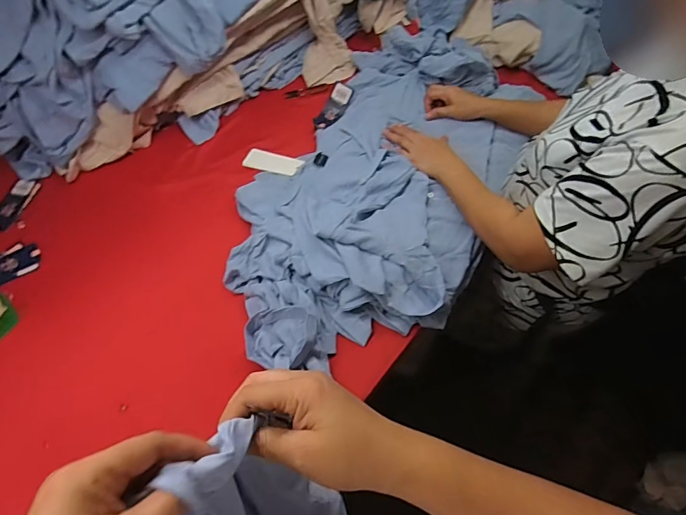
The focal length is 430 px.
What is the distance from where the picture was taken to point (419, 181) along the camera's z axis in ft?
2.56

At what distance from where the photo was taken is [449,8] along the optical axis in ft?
3.21

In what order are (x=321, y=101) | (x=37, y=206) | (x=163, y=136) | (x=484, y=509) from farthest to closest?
(x=321, y=101) > (x=163, y=136) > (x=37, y=206) > (x=484, y=509)

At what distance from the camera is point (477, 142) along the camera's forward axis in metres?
0.85

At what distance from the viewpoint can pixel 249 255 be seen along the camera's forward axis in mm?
708

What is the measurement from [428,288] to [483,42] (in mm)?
659

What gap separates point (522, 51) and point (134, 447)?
3.489ft

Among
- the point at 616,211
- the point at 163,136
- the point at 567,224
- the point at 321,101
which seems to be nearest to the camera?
the point at 616,211

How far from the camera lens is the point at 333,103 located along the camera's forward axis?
925 mm

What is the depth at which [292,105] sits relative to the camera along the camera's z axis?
982mm

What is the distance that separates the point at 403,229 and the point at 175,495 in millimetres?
543

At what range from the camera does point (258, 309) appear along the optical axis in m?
0.65

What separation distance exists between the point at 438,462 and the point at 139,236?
26.89 inches

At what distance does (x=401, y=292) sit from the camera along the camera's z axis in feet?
2.23

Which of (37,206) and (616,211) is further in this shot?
(37,206)

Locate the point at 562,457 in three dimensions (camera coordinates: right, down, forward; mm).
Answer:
(666, 607, 1324)

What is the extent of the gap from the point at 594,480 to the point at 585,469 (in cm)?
3.5

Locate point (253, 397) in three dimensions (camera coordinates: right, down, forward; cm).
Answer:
(-6.7, 10.4, 32.0)

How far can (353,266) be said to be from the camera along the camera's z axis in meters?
0.66

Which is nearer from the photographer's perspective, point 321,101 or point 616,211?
point 616,211

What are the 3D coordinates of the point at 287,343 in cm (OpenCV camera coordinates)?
(-8.1, 12.6, 62.6)

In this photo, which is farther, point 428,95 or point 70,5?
point 428,95

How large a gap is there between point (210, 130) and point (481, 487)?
2.702ft
